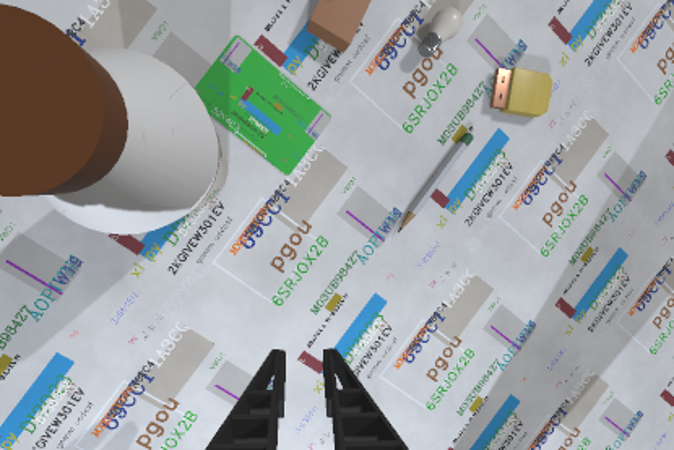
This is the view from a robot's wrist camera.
[request] How far should the hand move laterally to line up with the bulb? Reply in plain English.
[reply] Maybe 9.7 cm to the right.
[request] Please report the left/right offset of the pencil from the gripper. Reply in plain English.
[reply] Roughly 10.4 cm to the right for the pencil.
[request] Teleop check — nudging the hand 30 cm forward, would it still be short of the pencil? True or false?
[reply] False.
